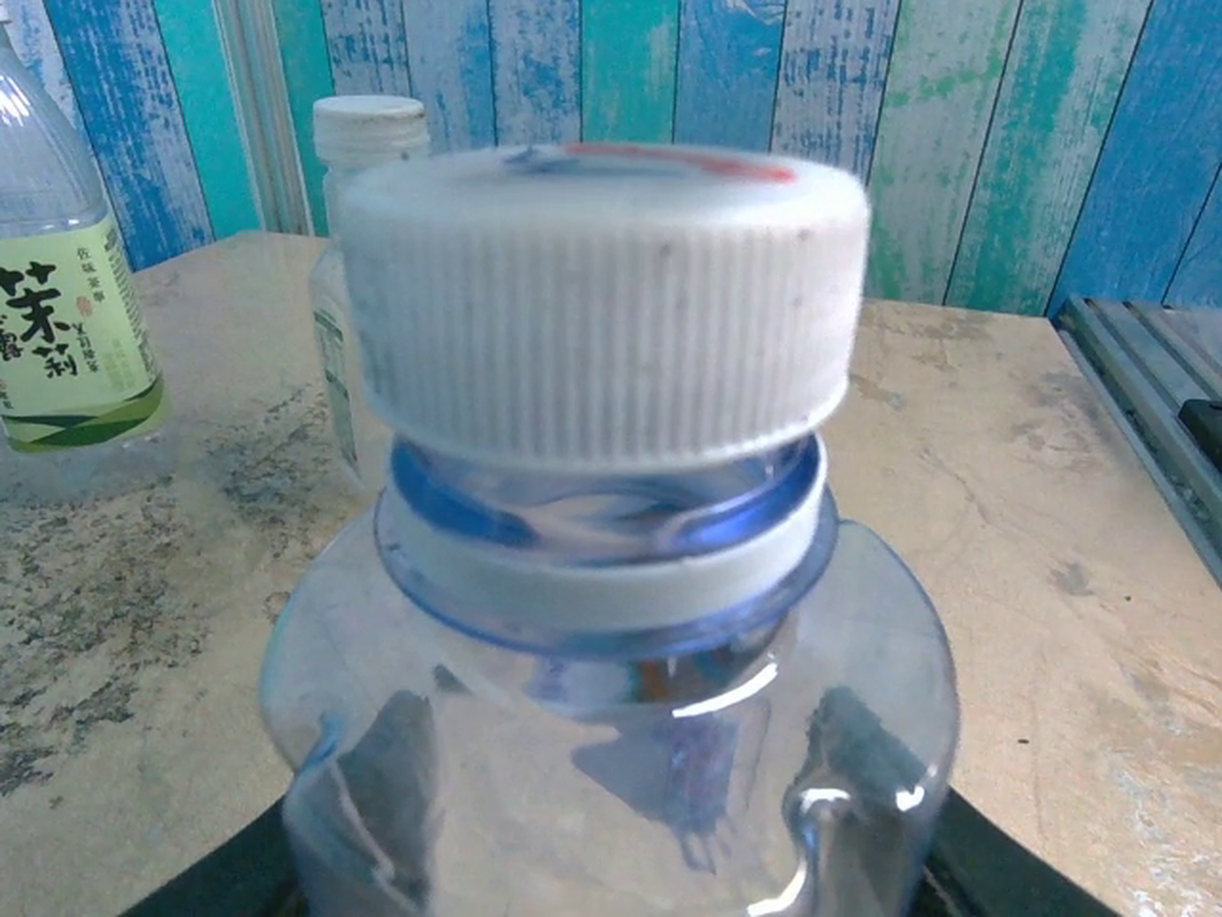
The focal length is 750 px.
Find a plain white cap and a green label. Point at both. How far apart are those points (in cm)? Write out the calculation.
Plain white cap: pixel (358, 128), depth ≈ 25.6 cm
Green label: pixel (83, 383), depth ≈ 30.1 cm
Offset in the image plane ≈ 15.3 cm
Depth offset = 30.1 - 25.6 = 4.5 cm
Distance = sqrt(offset in the image plane^2 + depth offset^2) = sqrt(15.3^2 + 4.5^2) = 15.9 cm
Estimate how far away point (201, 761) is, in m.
0.220
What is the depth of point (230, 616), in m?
0.272
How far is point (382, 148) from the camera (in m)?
0.260
